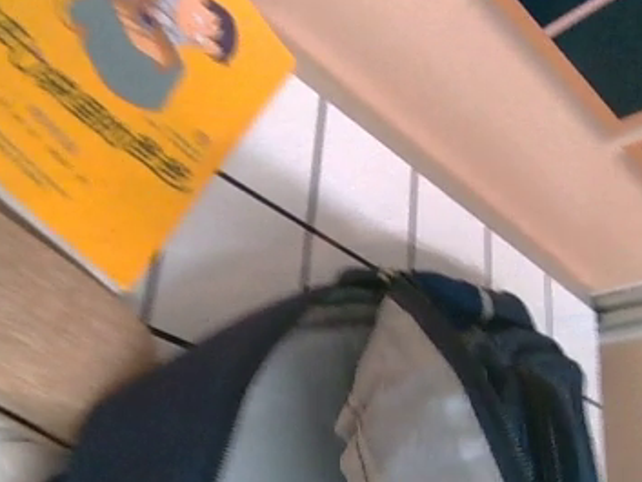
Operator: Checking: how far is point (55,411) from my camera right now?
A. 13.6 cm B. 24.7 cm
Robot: B.
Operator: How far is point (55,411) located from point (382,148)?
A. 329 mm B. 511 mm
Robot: A.
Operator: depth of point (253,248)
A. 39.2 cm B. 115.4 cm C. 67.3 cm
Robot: A.
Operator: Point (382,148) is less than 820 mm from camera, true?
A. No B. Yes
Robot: B.
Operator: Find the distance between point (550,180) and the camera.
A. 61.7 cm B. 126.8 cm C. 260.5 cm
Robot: A.
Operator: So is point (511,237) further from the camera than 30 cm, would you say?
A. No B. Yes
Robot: B.
